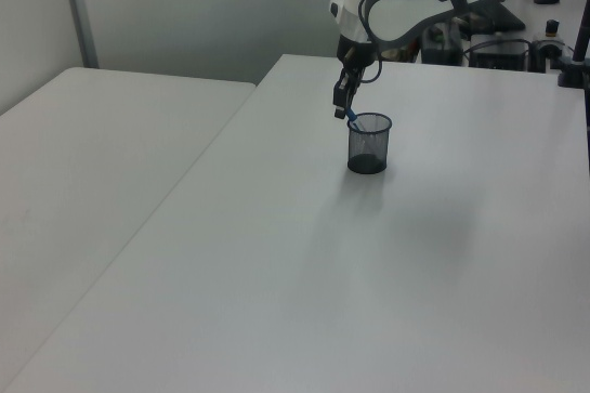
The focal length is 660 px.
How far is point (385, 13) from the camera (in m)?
1.03
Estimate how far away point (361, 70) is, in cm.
127.8
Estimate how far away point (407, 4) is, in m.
1.01
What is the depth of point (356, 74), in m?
1.26
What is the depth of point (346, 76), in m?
1.25
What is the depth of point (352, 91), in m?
1.28
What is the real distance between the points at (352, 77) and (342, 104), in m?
0.06
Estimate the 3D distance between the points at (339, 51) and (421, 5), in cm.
25.1
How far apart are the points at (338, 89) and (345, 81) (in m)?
0.02
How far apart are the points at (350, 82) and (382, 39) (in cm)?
19.8
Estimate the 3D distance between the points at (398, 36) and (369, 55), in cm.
17.6
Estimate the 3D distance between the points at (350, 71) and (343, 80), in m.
0.02
